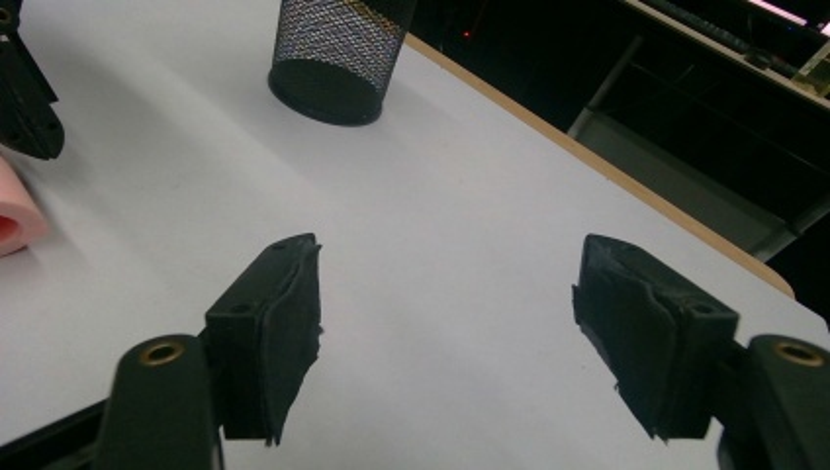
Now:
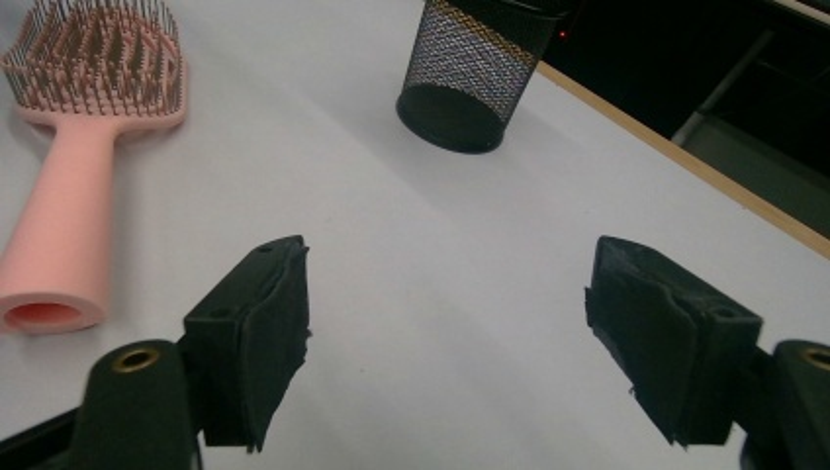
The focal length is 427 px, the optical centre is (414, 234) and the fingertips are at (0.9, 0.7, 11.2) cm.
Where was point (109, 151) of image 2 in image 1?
out of view
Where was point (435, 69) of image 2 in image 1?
[305, 43]
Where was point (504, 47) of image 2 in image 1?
[374, 22]
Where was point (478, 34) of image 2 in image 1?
[347, 8]
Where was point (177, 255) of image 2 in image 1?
out of view
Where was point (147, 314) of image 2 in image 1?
out of view
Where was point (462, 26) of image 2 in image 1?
[330, 2]
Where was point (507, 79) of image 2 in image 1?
[380, 53]
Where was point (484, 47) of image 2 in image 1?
[354, 22]
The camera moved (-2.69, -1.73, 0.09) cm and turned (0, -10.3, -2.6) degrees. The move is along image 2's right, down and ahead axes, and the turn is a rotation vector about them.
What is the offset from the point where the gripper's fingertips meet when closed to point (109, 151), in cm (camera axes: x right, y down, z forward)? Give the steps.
Same point in image 1: out of view, so can't triangulate
Depth by eye ≈ 18.2 cm
Right of the camera = (x - centre x) × depth / focal length = (109 - 414) × 18.2 / 427 = -13.0 cm
Down from the camera = (y - centre y) × depth / focal length = (151 - 234) × 18.2 / 427 = -3.5 cm
From the fingertips = (right, down, depth) - fingertips = (-13.0, -3.5, 18.2) - (0.9, 0.7, 11.2) = (-13.9, -4.2, 7.0) cm
Between the fingers? no
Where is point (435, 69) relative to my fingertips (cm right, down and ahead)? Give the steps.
Same point in image 1: (305, 43)
Lens distortion: small
With the camera's turn undone = (305, 43) rotated by (0, 10.3, 2.6) degrees = (392, 45)
Shift in x = 392 - 435 = -43 px
Pixels from centre = 392 - 414 = -22 px
Depth = (focal length × move right - pixels from centre × move ahead) / shift = (427 × (-2.69) - (-22) × 0.09) / (-43) = (-1148.63 - (-1.98)) / (-43) = -1146.65 / (-43) = 26.7 cm
Right of the camera = (x - centre x) × depth / focal length = (435 - 414) × 26.7 / 427 = 1.3 cm
Down from the camera = (y - centre y) × depth / focal length = (69 - 234) × 26.7 / 427 = -10.3 cm
From the fingertips = (right, down, depth) - fingertips = (1.3, -10.3, 26.7) - (0.9, 0.7, 11.2) = (0.4, -11.0, 15.5) cm
Between the fingers? no
